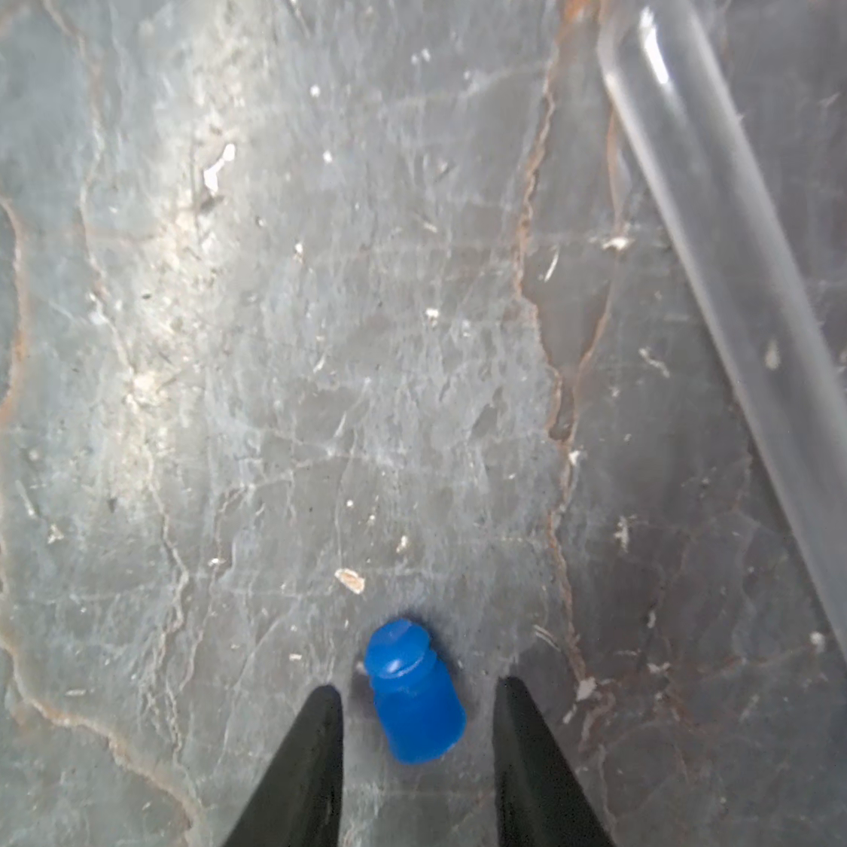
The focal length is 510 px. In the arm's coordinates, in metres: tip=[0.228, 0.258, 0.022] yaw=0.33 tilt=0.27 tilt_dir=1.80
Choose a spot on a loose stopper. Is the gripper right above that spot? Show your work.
Loose stopper: pixel (416, 708)
Where the gripper would land: (412, 702)
Gap right in the image ≈ 0.001 m
Gap up in the image ≈ 0.000 m
Image right, in the arm's axes = (cos(yaw), sin(yaw)) = (cos(0.33), sin(0.33)) = (0.946, 0.324)
Image up, in the arm's axes = (-sin(yaw), cos(yaw)) = (-0.324, 0.946)
Move = gap right × image right + gap up × image up = 0.001 × (0.946, 0.324) + 0.000 × (-0.324, 0.946) = (0.001, 0.000) m
Goal = tip + move = (0.228, 0.258) + (0.001, 0.000) = (0.229, 0.258) m
Distance to move = √(0.001² + 0.000²) = 0.001 m
Lined up (within 0.02 m)? 0.001 < 0.02, so yes
